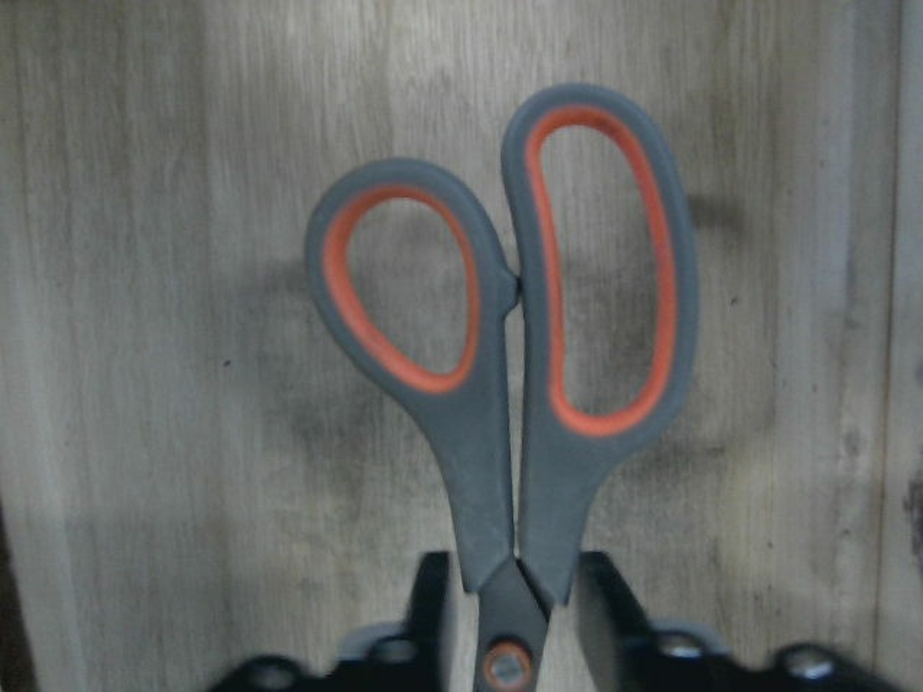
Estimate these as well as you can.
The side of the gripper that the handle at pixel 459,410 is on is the left.
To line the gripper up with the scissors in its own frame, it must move 40 millimeters up.
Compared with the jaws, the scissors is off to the right.
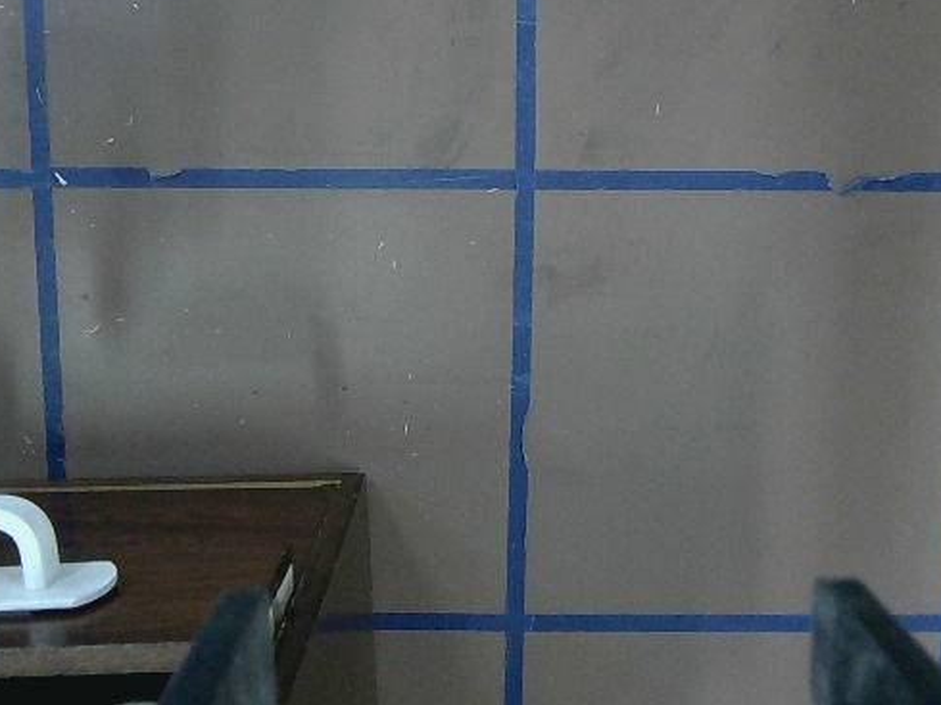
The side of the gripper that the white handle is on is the left.
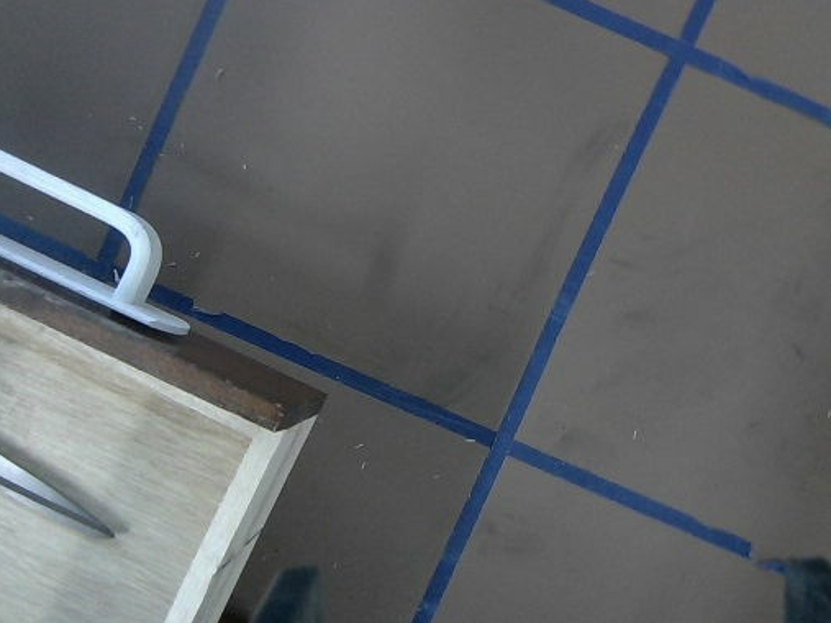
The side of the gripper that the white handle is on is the left.
